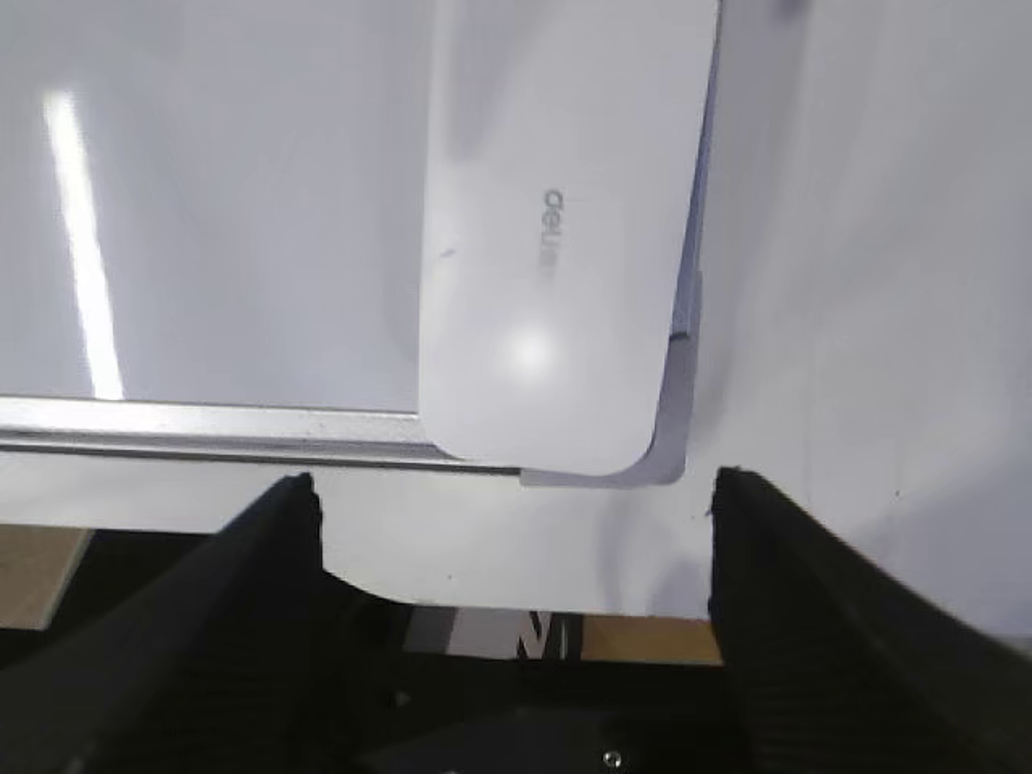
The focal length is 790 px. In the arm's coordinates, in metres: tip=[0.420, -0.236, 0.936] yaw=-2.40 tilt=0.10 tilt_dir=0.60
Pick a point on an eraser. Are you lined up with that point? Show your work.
Eraser: pixel (555, 224)
Spot straight below the gripper: (537, 336)
Error right in the picture ≈ 0.004 m
Error up in the picture ≈ 0.027 m
Picture right, in the arm's axes = (cos(yaw), sin(yaw)) = (cos(-2.40), sin(-2.40)) = (-0.737, -0.675)
Picture up, in the arm's axes = (-sin(yaw), cos(yaw)) = (0.675, -0.737)
Move = error right · picture right + error up · picture up = 0.004 · (-0.737, -0.675) + 0.027 · (0.675, -0.737) = (0.015, -0.023) m
Goal = tip + move = (0.420, -0.236) + (0.015, -0.023) = (0.435, -0.259) m
Distance to move = √(0.015² + (-0.023)²) = 0.027 m
Lined up (within 0.02 m)? 0.027 ≥ 0.02, so no
